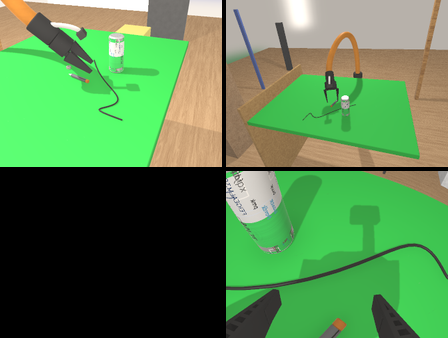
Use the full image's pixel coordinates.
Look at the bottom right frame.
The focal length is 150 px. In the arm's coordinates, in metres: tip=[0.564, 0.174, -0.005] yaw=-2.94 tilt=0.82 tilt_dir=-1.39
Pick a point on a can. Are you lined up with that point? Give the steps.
Can: pixel (252, 190)
Spot straight below the gripper: (328, 308)
Gap right in the image ≈ -0.060 m
Gap up in the image ≈ 0.065 m
Image right, in the arm's axes = (cos(yaw), sin(yaw)) = (cos(-2.94), sin(-2.94)) = (-0.980, -0.200)
Image up, in the arm's axes = (-sin(yaw), cos(yaw)) = (0.200, -0.980)
Move = gap right × image right + gap up × image up = -0.060 × (-0.980, -0.200) + 0.065 × (0.200, -0.980) = (0.072, -0.052) m
Target = tip + move = (0.564, 0.174) + (0.072, -0.052) = (0.636, 0.122) m
Distance to move = √(0.072² + (-0.052)²) = 0.089 m
Lined up (within 0.02 m)? 0.089 ≥ 0.02, so no
